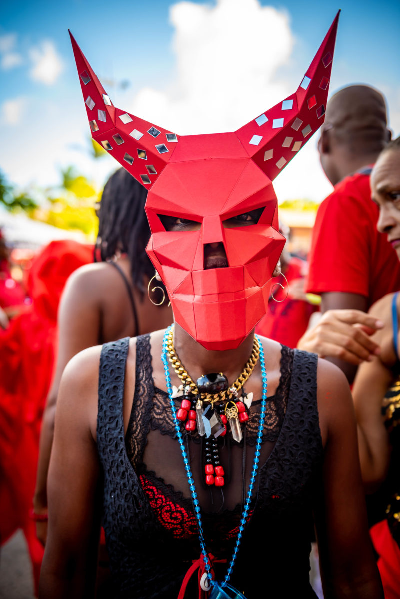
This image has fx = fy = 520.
Physically, the crystal pendant at 233,422 is about 2.3 inches in length.
The estimated width of the gold chain necklace at 221,394 is 4.3 inches.
Measured from the camera, the gold chain necklace at 221,394 is 28.3 inches away.
Edge to edge, the crystal pendant at 233,422 spans 0.5 inches.
